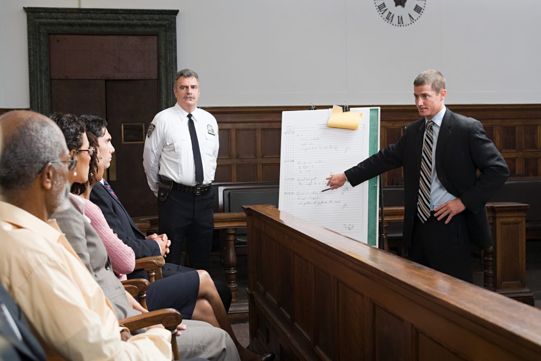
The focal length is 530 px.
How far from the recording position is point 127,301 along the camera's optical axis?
2.12 meters

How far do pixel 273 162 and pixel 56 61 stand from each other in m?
3.15

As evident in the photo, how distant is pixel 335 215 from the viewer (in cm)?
347

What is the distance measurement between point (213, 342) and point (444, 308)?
118cm

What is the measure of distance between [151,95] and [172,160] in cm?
321

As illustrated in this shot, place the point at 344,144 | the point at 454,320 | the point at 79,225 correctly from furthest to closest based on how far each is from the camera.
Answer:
1. the point at 344,144
2. the point at 79,225
3. the point at 454,320

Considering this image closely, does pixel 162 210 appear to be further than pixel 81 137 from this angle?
Yes

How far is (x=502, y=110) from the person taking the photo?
24.9ft

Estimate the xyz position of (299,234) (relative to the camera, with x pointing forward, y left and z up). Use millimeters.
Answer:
(2434, -132, -247)

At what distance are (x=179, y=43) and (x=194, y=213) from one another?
372cm

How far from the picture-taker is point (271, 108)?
7.26m

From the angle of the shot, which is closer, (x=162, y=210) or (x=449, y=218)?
(x=449, y=218)

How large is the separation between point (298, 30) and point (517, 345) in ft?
21.8

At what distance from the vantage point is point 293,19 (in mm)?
7246

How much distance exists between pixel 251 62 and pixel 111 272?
5.44 meters

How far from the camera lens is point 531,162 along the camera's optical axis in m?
7.74

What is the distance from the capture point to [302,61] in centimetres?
727

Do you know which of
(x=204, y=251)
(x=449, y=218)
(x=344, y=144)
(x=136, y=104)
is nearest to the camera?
(x=449, y=218)

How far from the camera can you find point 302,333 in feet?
8.05

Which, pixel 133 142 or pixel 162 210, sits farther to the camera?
pixel 133 142

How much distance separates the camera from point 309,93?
288 inches

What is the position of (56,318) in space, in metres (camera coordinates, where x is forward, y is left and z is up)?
(1.18, 0.48, -0.31)

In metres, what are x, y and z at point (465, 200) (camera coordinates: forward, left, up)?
(2.83, -1.04, -0.11)
